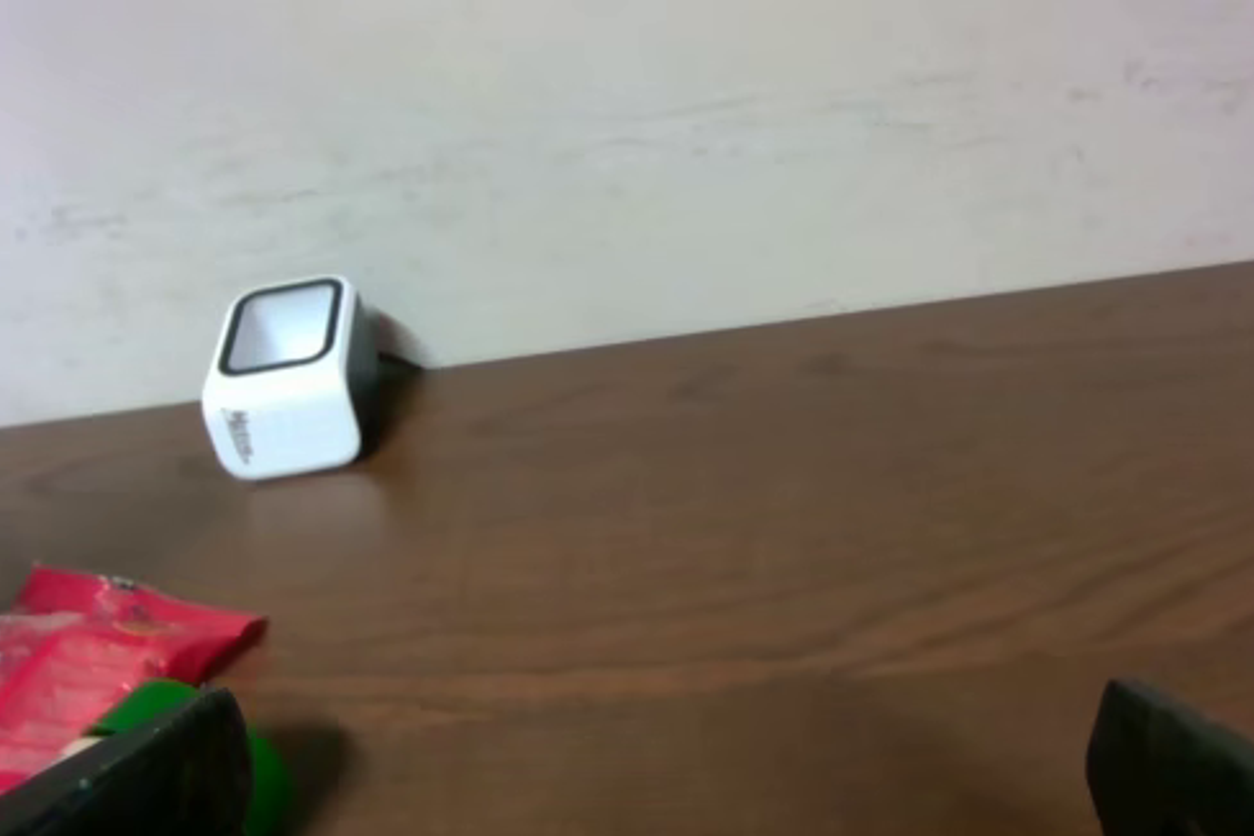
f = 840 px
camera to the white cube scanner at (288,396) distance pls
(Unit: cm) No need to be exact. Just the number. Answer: 48
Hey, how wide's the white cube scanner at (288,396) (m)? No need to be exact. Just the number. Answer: 0.10
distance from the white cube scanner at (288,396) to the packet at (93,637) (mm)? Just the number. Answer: 180
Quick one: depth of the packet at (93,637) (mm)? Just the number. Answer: 341
